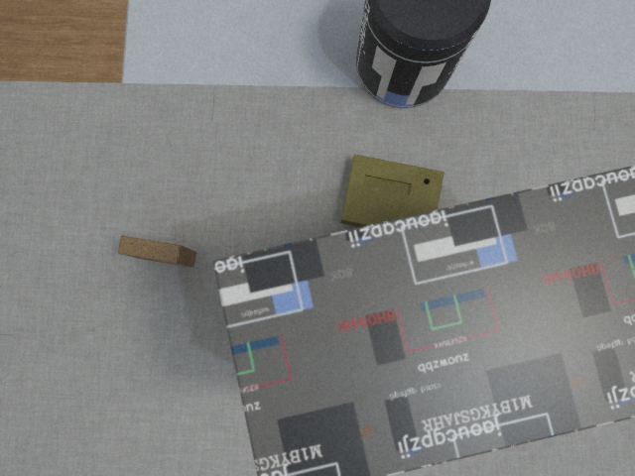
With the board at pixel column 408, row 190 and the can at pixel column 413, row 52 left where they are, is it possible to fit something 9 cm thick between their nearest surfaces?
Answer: no
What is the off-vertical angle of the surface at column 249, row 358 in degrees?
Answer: about 90°
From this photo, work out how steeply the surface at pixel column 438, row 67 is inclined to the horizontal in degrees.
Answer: about 90°
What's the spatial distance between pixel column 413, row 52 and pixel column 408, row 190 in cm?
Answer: about 11 cm
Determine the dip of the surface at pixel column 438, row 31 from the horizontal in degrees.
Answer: about 0°
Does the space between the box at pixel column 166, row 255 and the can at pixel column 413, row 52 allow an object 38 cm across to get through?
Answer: no
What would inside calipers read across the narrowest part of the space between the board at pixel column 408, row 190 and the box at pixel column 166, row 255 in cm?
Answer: about 11 cm
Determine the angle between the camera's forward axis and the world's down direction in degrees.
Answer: about 6°
